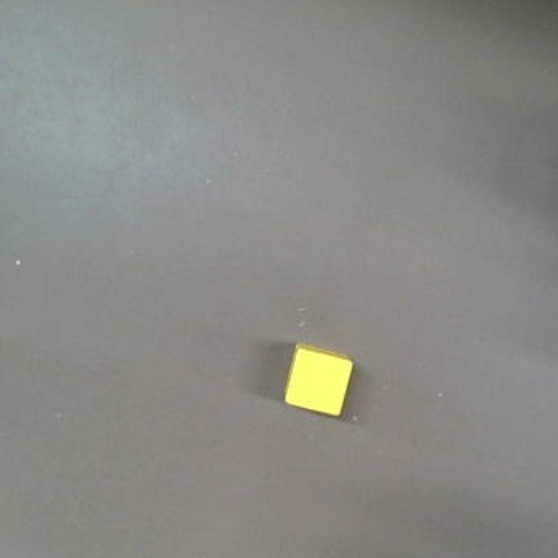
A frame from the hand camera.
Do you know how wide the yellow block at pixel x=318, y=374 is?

approximately 49 millimetres

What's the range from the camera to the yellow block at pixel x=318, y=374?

approximately 533 millimetres

